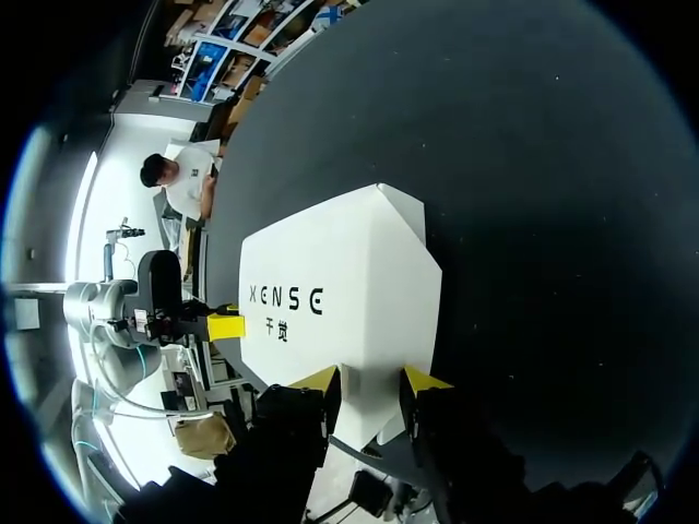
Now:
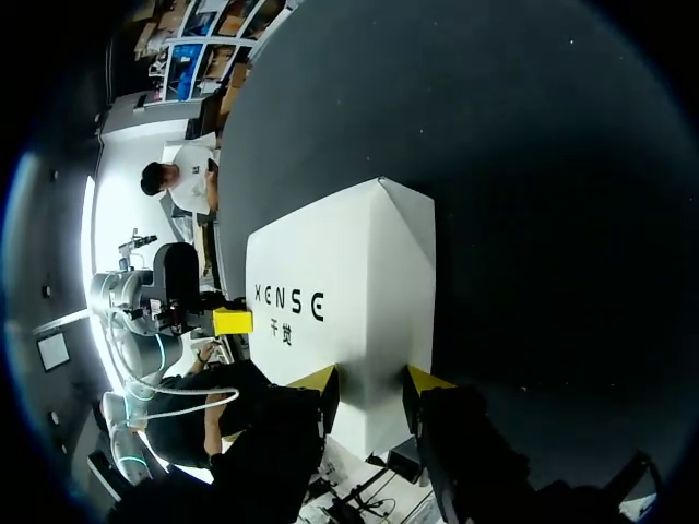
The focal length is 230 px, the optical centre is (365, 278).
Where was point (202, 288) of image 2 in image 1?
[183, 296]
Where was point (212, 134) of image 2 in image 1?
[216, 141]
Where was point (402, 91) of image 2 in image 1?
[409, 114]
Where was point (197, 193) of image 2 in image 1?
[191, 197]
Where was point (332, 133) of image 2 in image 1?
[341, 145]
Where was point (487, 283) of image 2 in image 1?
[471, 274]
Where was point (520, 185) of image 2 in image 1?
[501, 190]
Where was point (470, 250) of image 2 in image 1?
[456, 245]
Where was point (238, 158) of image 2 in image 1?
[242, 165]
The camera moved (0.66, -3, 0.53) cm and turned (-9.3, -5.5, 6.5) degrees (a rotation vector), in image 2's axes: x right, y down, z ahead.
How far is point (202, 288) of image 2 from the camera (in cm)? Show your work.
In image 1: (183, 296)
Lens distortion: too large to triangulate
Estimated depth: about 119.7 cm
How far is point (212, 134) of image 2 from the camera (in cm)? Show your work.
In image 1: (216, 141)
Lens distortion: too large to triangulate
Estimated depth: about 106.6 cm
